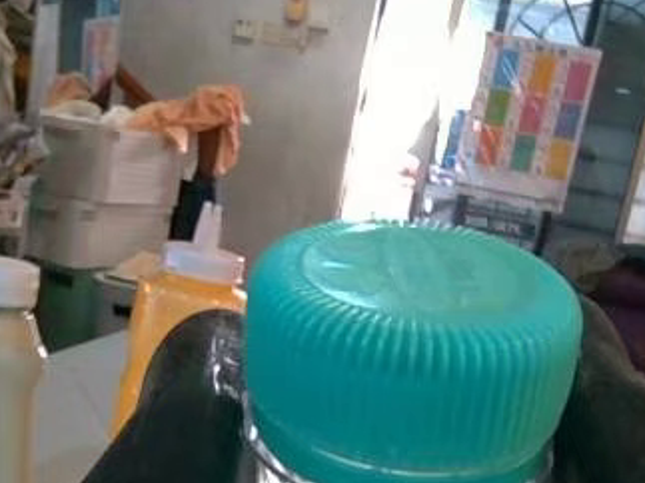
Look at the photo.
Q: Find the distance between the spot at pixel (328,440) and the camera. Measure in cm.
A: 6.5
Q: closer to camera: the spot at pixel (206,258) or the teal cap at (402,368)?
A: teal cap at (402,368)
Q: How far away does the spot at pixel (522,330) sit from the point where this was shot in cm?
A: 6.5
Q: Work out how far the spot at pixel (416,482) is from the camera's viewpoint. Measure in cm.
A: 6.5
